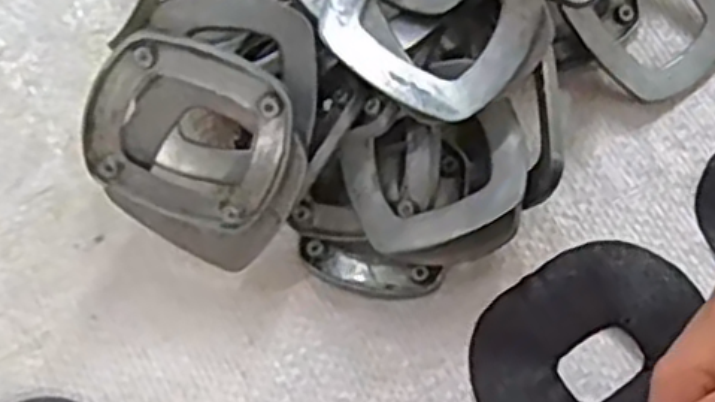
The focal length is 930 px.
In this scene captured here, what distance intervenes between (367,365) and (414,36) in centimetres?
11.2

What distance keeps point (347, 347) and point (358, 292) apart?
0.76 inches

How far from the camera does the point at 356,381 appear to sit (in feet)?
1.047

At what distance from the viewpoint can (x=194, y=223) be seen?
31.6 cm

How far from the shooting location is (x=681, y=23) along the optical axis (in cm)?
34.2

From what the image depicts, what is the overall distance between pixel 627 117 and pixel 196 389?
0.591ft

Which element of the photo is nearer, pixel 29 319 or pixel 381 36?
pixel 381 36

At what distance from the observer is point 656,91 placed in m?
0.326

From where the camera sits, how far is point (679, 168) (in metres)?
0.324

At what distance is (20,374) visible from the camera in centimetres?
33.9

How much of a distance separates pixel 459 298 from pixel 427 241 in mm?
30

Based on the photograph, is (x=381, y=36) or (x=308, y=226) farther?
(x=308, y=226)

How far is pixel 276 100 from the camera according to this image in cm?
29.5

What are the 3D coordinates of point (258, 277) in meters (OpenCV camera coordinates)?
(-0.034, 0.027, 0.336)

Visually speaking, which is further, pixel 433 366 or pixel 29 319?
pixel 29 319

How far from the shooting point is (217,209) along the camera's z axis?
0.313 m

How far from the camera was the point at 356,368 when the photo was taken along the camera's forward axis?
0.321 metres

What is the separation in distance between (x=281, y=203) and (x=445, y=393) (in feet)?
0.273

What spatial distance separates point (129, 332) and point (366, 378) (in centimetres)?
8.5

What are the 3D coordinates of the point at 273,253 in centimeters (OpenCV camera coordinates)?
(-2.9, 1.8, 33.7)

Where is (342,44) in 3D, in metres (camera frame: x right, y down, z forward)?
(-0.004, -0.048, 0.287)
